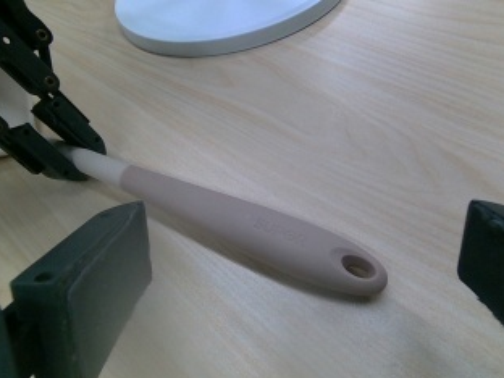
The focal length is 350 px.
Quick check: width of the beige-handled utensil? Tell me briefly.
Approximately 0.023 m.
